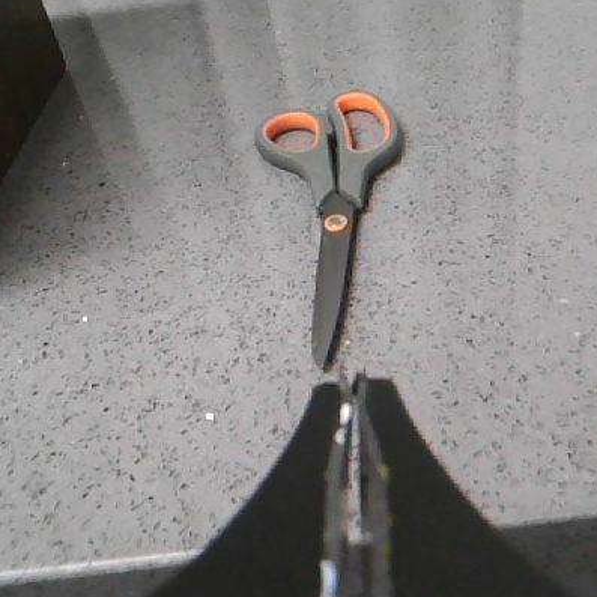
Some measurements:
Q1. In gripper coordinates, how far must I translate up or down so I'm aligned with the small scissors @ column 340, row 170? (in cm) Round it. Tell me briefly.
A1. Shift 3 cm down.

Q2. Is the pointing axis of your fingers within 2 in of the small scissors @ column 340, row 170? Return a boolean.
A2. true

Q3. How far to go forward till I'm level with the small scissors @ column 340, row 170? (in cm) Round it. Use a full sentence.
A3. Moving straight along its axis, the tool tip reaches the level of the small scissors @ column 340, row 170 after 26 cm.

